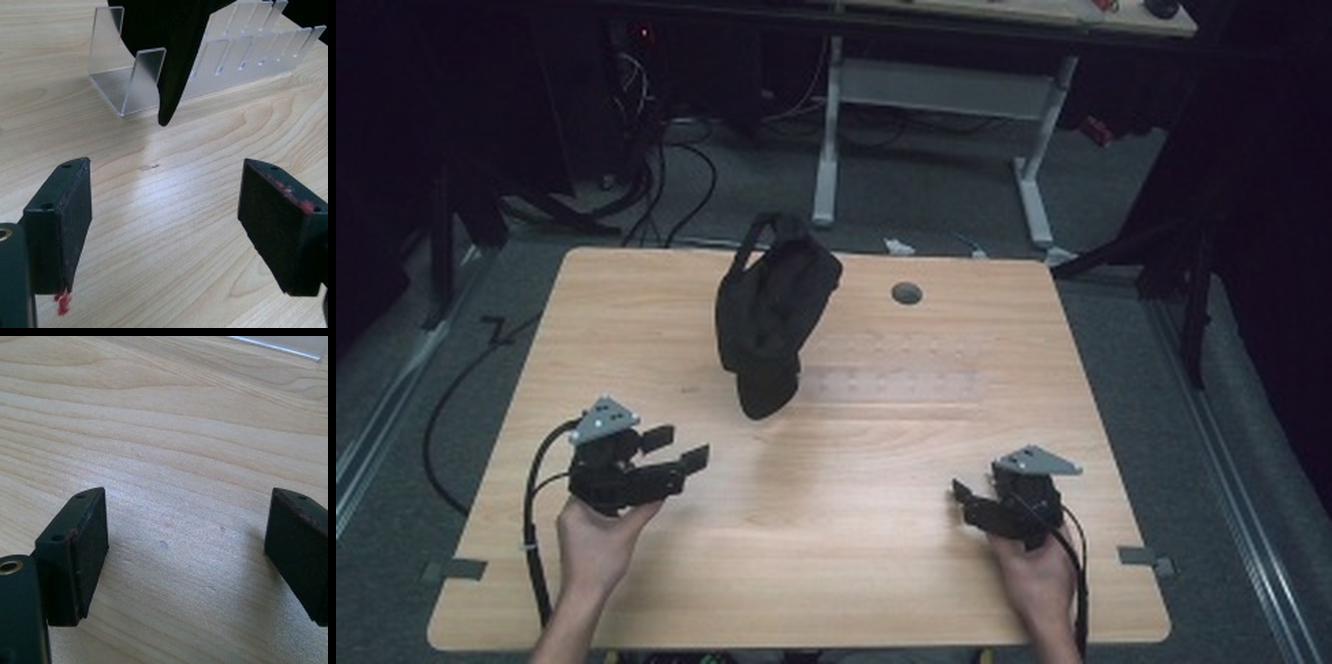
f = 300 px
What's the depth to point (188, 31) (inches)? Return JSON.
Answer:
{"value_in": 7.1}
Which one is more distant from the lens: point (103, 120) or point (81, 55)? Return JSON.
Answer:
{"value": "point (81, 55)"}
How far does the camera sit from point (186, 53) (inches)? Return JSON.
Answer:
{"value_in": 7.2}
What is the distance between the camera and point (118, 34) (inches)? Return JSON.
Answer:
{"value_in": 10.8}
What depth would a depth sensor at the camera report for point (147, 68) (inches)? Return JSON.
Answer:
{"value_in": 9.3}
